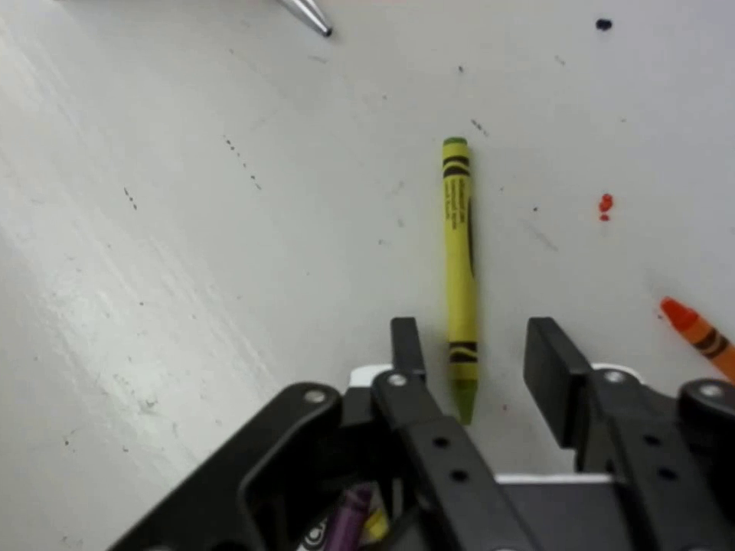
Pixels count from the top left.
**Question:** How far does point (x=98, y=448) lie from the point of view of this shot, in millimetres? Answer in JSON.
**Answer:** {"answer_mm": 174}

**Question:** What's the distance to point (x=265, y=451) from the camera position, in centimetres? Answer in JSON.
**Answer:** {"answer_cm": 10.0}

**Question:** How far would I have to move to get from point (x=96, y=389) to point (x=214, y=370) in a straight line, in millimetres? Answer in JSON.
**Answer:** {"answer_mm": 38}

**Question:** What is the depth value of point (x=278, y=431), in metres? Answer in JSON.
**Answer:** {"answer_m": 0.106}

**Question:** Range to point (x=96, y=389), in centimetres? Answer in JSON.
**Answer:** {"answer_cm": 17.7}

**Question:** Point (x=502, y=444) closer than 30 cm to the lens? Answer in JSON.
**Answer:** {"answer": true}

